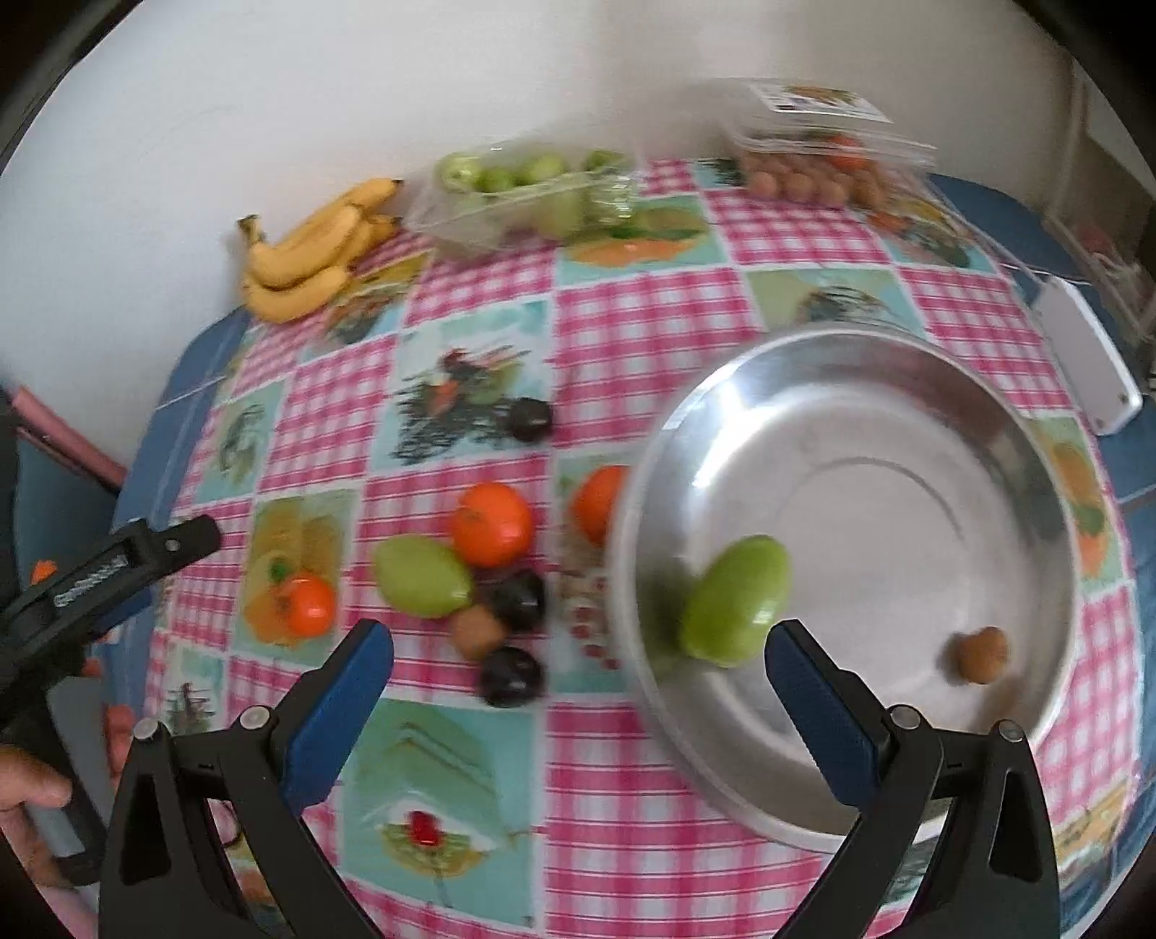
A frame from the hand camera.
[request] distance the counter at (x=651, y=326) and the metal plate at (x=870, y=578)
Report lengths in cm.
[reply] 18.6
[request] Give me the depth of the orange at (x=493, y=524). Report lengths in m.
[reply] 0.190
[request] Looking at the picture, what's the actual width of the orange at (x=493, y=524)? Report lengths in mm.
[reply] 39
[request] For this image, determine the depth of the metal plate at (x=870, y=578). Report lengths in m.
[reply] 0.167
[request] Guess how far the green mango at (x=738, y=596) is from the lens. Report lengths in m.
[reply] 0.151
